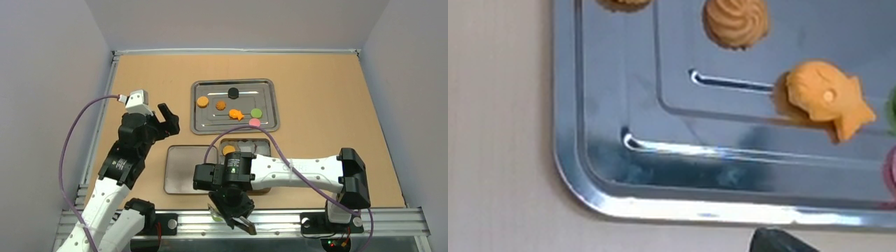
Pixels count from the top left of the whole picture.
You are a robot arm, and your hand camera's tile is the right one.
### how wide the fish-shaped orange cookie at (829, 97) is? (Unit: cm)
That'd be about 3.8 centimeters.

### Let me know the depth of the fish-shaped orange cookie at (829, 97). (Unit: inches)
Its depth is about 16.6 inches.

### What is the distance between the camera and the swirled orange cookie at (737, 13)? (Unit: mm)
The camera is 414 millimeters from the swirled orange cookie at (737, 13).

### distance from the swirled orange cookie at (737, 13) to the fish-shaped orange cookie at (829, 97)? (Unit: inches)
It comes to 3.0 inches.

